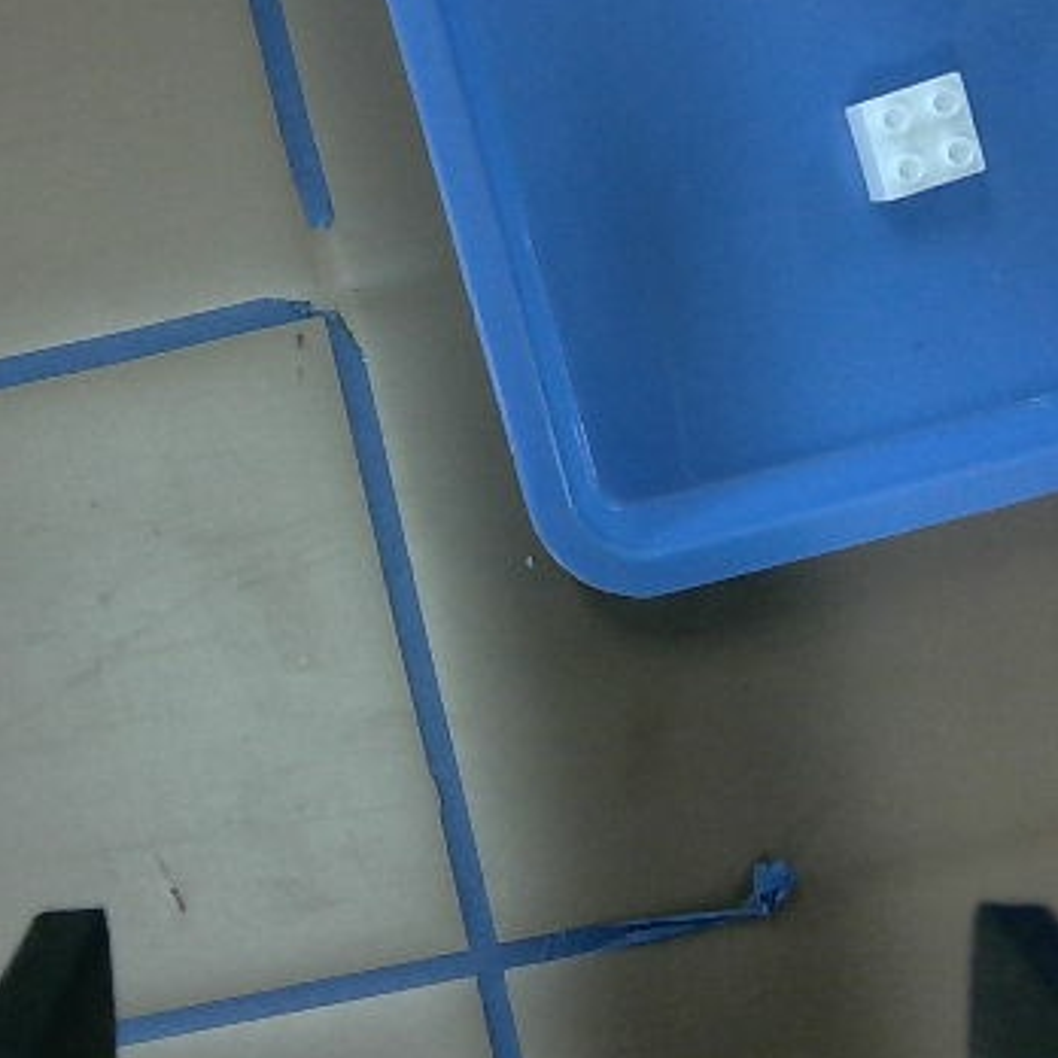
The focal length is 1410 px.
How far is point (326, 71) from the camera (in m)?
0.462
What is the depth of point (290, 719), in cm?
48.9
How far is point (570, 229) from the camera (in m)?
0.465
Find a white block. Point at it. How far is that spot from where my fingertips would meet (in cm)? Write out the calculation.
Where the fingertips would meet: at (548, 920), depth ≈ 16.0 cm
White block: at (913, 135), depth ≈ 43.9 cm
Forward = object depth - fingertip depth = 43.9 - 16.0 = 27.9 cm
Right of the fingertips ≈ 13.4 cm
Down from the fingertips ≈ -14.4 cm
Distance = √(forward² + right² + down²) = √(27.9² + 13.4² + (-14.4)²) = 34.1 cm
